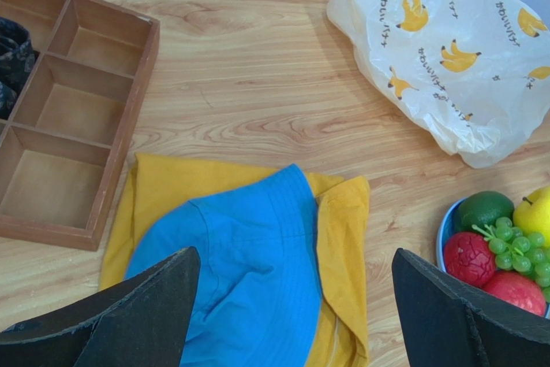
Prompt: left or right for the plate seen at (446,234)
Response: Right

Prompt: distance left right from fingers to the blue hat seen at (252,260)?
Response: Left: 4.6 centimeters

Prompt: How much distance separates the camera from the plate seen at (446,234)?
Response: About 50.7 centimeters

Prompt: How much does the wrist need to advance for the fingertips to be even with the blue hat seen at (252,260)?
Response: About 12.6 centimeters

